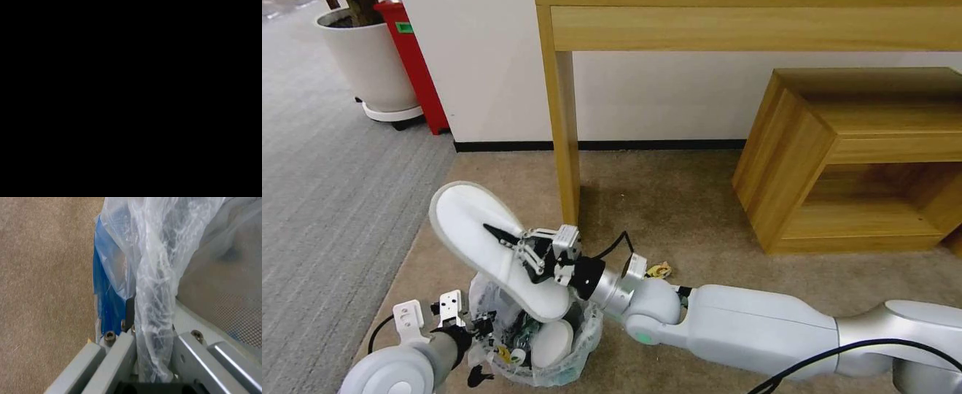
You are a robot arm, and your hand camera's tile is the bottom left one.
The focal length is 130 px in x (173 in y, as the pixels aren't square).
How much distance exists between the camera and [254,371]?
6.6 cm

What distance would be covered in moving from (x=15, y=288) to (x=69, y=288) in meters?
0.129

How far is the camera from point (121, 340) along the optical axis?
0.287 feet

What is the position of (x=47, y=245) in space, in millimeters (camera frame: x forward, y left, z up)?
(385, 242, 111)

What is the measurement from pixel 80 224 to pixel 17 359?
326mm

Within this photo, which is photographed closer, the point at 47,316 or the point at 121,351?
the point at 121,351

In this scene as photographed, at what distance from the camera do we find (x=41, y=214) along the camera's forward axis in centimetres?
39.9

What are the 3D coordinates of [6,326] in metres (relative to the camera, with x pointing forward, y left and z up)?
(0.319, 0.301, -0.055)

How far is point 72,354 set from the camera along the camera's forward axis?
344mm

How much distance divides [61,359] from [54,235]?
0.882ft

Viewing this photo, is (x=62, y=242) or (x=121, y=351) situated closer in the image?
(x=121, y=351)

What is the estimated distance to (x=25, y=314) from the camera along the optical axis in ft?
1.097

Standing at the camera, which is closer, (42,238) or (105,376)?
(105,376)

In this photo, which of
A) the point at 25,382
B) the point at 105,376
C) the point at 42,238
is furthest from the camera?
the point at 42,238

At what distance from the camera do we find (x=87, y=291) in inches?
15.28

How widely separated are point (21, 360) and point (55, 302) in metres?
0.125

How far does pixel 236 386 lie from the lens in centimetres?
6.0

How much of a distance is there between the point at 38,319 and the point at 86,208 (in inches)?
11.83

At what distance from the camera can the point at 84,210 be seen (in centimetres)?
44.1

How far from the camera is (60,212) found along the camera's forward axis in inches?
16.40

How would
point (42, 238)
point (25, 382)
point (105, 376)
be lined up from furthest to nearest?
point (42, 238) → point (25, 382) → point (105, 376)

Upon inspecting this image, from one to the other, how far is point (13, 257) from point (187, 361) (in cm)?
45.7

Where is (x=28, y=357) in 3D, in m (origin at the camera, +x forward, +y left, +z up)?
(0.318, 0.247, -0.110)
